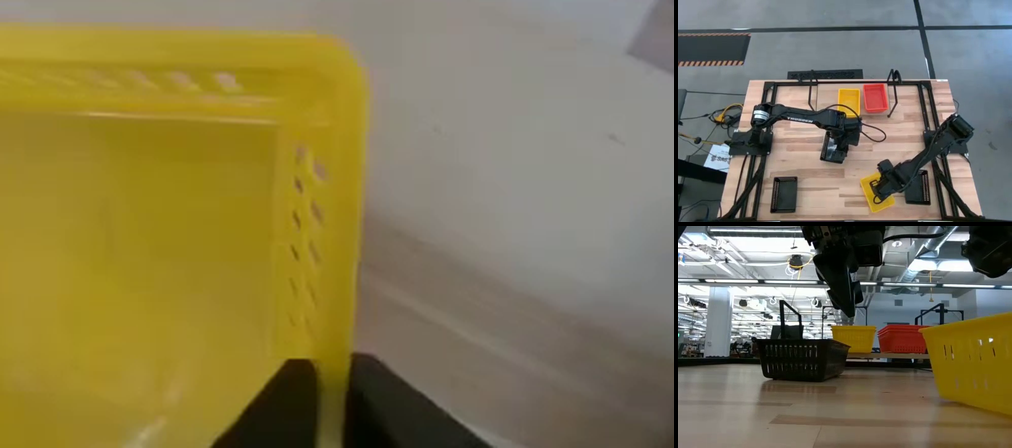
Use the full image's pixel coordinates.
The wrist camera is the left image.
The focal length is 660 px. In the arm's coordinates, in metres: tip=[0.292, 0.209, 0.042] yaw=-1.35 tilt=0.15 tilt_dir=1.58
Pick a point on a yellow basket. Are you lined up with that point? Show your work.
Yellow basket: at (9, 270)
Spot straight below the gripper: (324, 383)
Gap right in the image ≈ -0.082 m
Gap up in the image ≈ 0.000 m
Image right, in the arm's axes = (cos(yaw), sin(yaw)) = (cos(-1.35), sin(-1.35)) = (0.219, -0.976)
Image up, in the arm's axes = (-sin(yaw), cos(yaw)) = (0.976, 0.219)
Move = gap right × image right + gap up × image up = -0.082 × (0.219, -0.976) + 0.000 × (0.976, 0.219) = (-0.018, 0.080) m
New position = tip + move = (0.292, 0.209) + (-0.018, 0.080) = (0.274, 0.289) m
Length of the move = √((-0.018)² + 0.080²) = 0.082 m
Lined up (within 0.02 m)? 0.082 ≥ 0.02, so no
